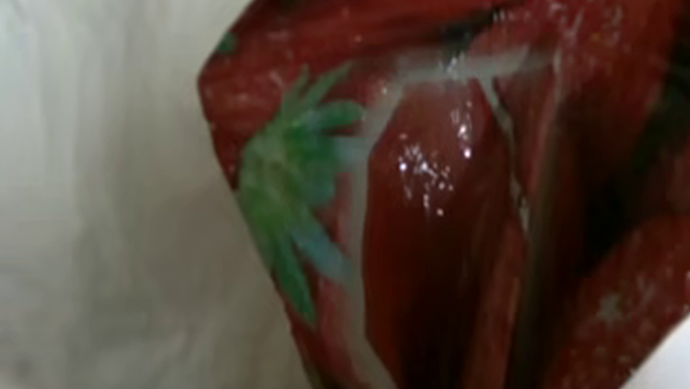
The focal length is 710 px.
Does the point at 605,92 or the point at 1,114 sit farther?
the point at 1,114

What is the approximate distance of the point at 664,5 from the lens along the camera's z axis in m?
0.080

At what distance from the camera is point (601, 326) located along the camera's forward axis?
7.8cm

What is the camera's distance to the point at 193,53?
3.96 inches

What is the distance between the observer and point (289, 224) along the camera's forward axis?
0.091 metres

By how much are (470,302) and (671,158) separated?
2.9 centimetres

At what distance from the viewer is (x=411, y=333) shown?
0.283 feet

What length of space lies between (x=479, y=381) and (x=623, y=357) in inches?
0.65

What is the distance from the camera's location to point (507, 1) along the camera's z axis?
85mm

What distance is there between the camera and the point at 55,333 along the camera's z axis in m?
0.115

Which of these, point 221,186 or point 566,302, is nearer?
point 566,302

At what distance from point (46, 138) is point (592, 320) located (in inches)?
3.12

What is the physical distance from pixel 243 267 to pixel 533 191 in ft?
0.148

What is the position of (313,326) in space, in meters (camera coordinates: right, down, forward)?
(-0.004, 0.016, 0.088)

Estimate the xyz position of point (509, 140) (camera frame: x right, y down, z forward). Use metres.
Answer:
(0.020, -0.007, 0.086)

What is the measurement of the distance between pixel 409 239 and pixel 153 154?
4.2 centimetres

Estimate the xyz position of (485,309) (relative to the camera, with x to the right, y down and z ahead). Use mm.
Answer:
(17, 13, 83)

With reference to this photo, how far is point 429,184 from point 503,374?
2.4 cm

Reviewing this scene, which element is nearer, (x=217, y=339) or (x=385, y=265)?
(x=385, y=265)

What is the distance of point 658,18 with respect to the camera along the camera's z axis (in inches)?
3.17

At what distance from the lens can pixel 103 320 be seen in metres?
0.114
